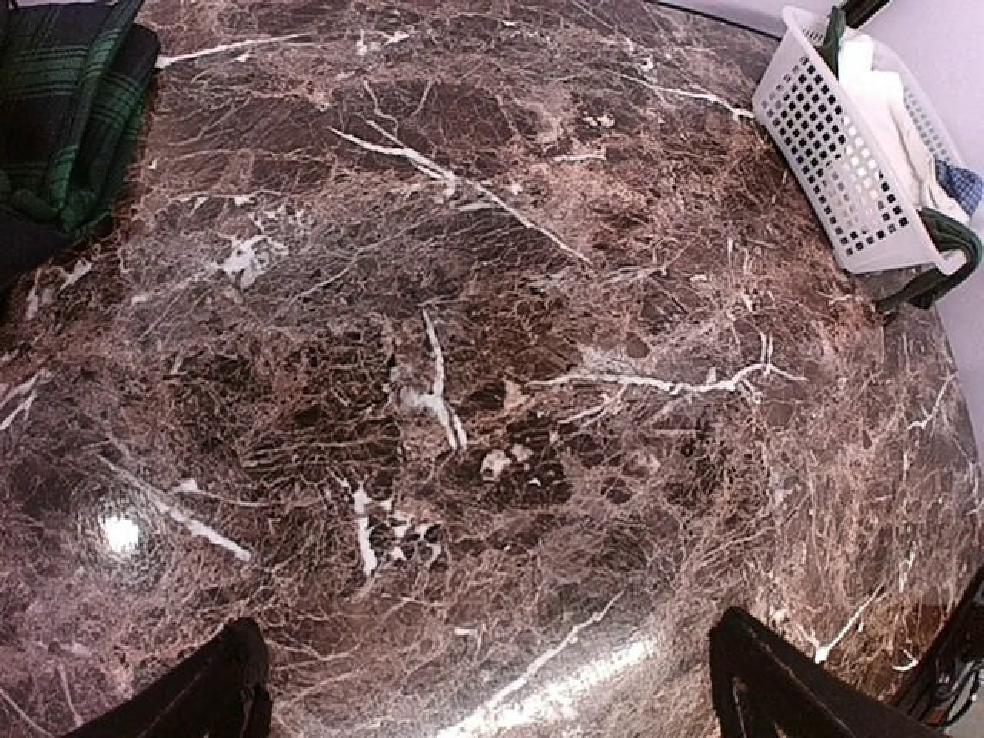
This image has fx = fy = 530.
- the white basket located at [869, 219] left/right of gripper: Right.
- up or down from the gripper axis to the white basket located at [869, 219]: Up.
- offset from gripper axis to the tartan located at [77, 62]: Left 218 mm / up 161 mm.
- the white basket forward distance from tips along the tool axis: 304 mm.
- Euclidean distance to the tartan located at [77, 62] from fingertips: 324 mm.
